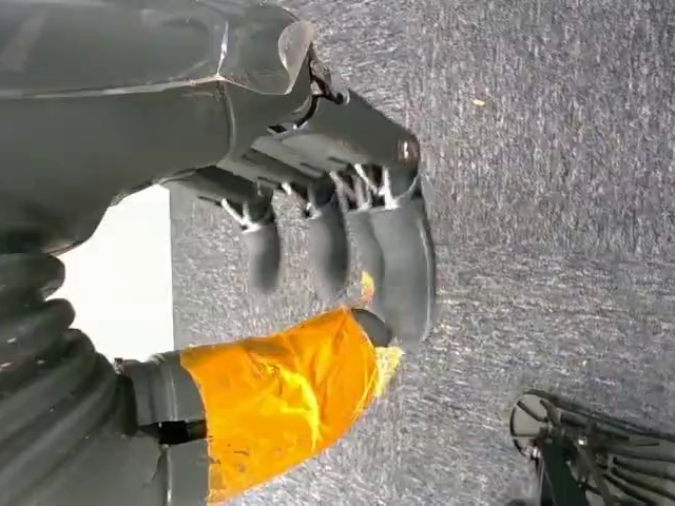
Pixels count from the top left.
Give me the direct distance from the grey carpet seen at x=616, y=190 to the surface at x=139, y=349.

About 124.4 cm.

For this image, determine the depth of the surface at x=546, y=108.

About 56.0 cm.

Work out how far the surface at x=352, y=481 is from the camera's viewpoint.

About 89.5 cm.

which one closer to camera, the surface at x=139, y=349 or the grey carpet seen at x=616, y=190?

The grey carpet seen at x=616, y=190.

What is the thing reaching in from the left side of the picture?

It's a dark grey robotic hand with jointed fingers and an orange covering on its thumb.

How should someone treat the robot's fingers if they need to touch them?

Make sure the robot is stopped first, then touch the fingers gently without forcing the joints or pulling on the exposed parts between them.

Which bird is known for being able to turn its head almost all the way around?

The owl is known for turning its head almost all the way around.

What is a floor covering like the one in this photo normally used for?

Carpet is normally used to make a floor softer, quieter and warmer underfoot.

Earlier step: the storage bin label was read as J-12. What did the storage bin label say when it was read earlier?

The storage bin label said J-12.

